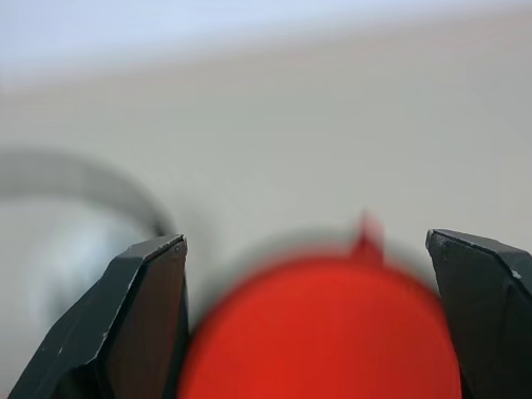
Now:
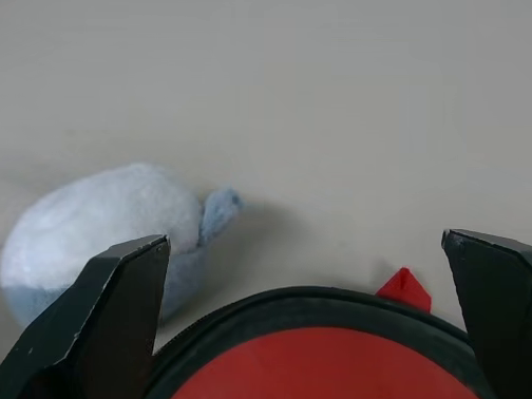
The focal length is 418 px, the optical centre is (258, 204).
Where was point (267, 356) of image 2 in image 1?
out of view
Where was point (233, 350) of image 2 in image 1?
out of view
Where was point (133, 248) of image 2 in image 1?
on the gripper
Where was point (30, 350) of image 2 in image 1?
on the gripper
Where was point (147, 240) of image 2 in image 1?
on the gripper
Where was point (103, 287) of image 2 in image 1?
on the gripper
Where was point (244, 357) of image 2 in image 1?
out of view
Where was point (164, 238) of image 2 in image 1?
on the gripper
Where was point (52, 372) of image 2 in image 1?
on the gripper
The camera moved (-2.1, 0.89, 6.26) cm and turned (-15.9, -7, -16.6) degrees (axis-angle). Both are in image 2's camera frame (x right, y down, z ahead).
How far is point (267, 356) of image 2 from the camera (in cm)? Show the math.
Match in image 1: out of view, so can't triangulate
Depth ≈ 16.8 cm
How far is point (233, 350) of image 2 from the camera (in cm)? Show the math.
Match in image 1: out of view, so can't triangulate
Depth ≈ 17.0 cm
